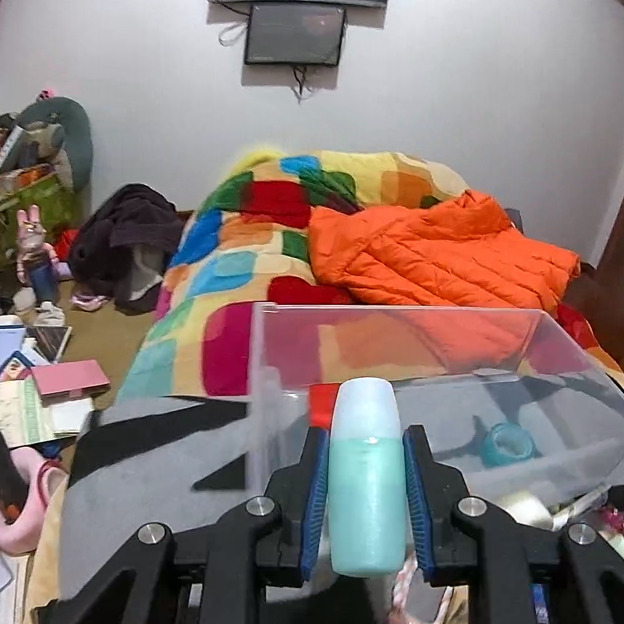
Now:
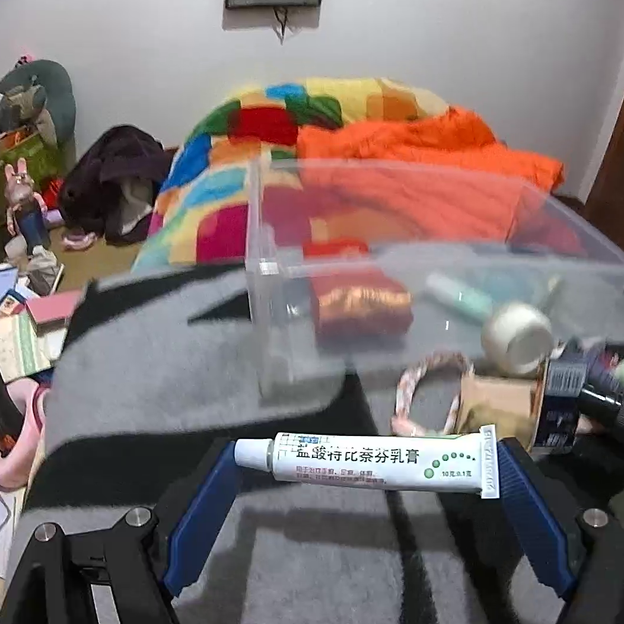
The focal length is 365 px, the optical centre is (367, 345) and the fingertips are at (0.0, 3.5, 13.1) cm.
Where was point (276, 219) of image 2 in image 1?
[282, 349]
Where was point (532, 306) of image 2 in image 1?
[537, 482]
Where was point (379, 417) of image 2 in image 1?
[375, 597]
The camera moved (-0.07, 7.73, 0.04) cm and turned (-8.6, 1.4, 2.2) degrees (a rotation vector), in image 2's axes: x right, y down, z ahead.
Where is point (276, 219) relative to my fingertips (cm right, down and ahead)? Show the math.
In image 1: (282, 349)
Lens distortion: too large to triangulate
Estimated depth ≈ 28.2 cm
Right of the camera ≈ -7.5 cm
Down from the camera ≈ -10.4 cm
From the fingertips = (right, down, depth) - fingertips = (-7.5, -10.4, 28.2) - (0.0, 3.5, 13.1) = (-7.5, -13.9, 15.1) cm
Between the fingers? no
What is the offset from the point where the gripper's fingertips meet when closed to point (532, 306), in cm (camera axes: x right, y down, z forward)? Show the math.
In image 1: (537, 482)
Lens distortion: too large to triangulate
Estimated depth ≈ 20.4 cm
Right of the camera ≈ 9.9 cm
Down from the camera ≈ -2.3 cm
From the fingertips = (right, down, depth) - fingertips = (9.9, -2.3, 20.4) - (0.0, 3.5, 13.1) = (9.9, -5.8, 7.3) cm
Between the fingers? no
